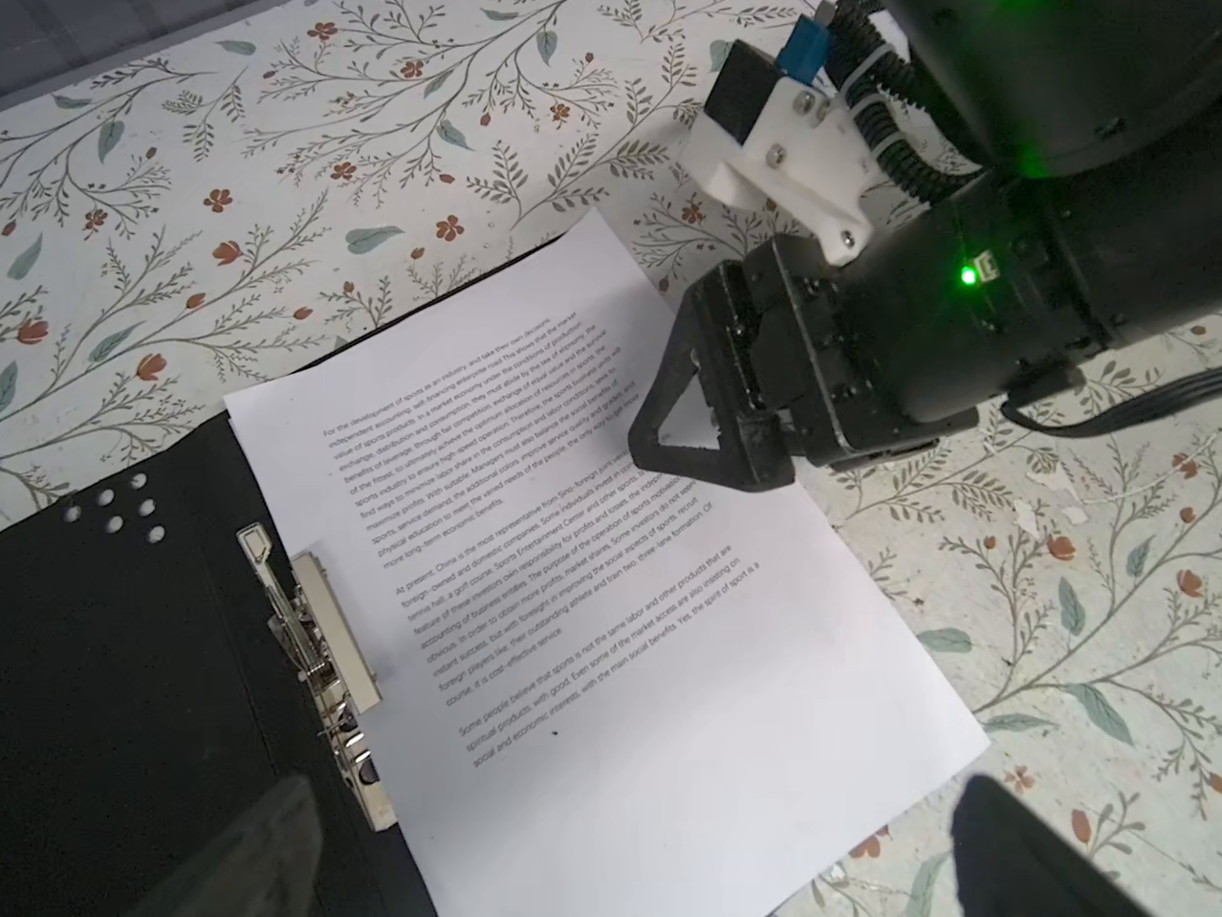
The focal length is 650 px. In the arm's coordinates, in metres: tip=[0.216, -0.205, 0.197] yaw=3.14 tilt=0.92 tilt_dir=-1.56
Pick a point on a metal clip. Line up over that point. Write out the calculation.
Metal clip: pixel (309, 627)
Where the gripper would land: (633, 798)
Gap right in the image ≈ -0.141 m
Gap up in the image ≈ 0.064 m
Image right, in the arm's axes = (cos(yaw), sin(yaw)) = (cos(3.14), sin(3.14)) = (-1.000, 0.002)
Image up, in the arm's axes = (-sin(yaw), cos(yaw)) = (-0.002, -1.000)
Move = gap right × image right + gap up × image up = -0.141 × (-1.000, 0.002) + 0.064 × (-0.002, -1.000) = (0.141, -0.064) m
New position = tip + move = (0.216, -0.205) + (0.141, -0.064) = (0.357, -0.269) m
Distance to move = √(0.141² + (-0.064)²) = 0.155 m
Already lined up (within 0.02 m)? 0.155 ≥ 0.02, so no
